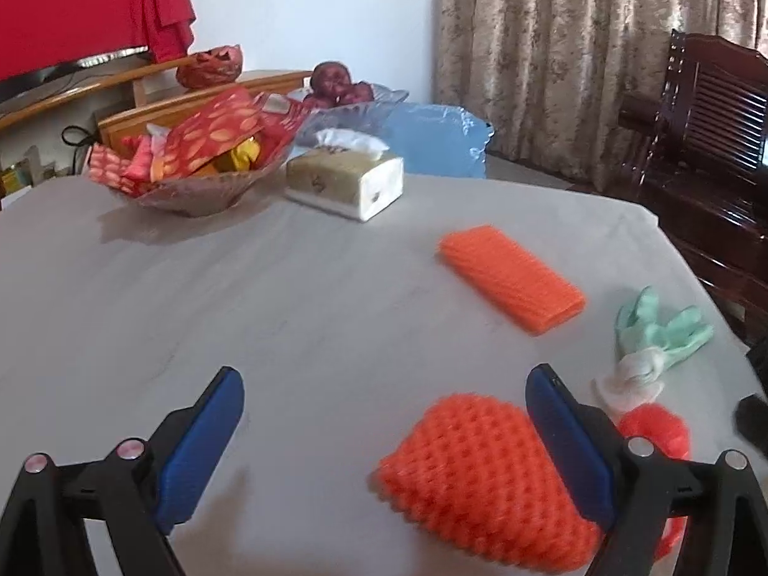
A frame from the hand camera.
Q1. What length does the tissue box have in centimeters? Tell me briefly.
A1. I'd say 14.0 cm.

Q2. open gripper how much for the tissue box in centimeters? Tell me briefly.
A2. 7.3 cm wide.

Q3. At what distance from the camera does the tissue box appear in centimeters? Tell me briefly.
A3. Looks like 39.9 cm.

